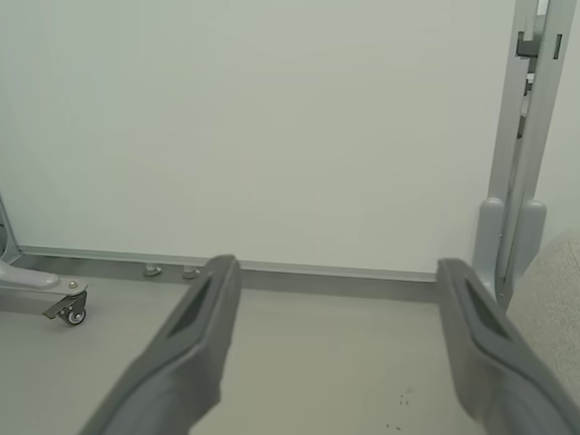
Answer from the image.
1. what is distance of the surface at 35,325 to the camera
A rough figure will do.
95cm
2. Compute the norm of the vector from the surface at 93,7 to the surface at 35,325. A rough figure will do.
58cm
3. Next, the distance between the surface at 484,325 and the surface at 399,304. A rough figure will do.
88cm
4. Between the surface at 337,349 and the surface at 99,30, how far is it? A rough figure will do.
66cm
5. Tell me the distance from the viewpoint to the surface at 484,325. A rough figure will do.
9cm
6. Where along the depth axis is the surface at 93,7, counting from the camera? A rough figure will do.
82cm
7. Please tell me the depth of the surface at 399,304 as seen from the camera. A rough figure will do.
94cm
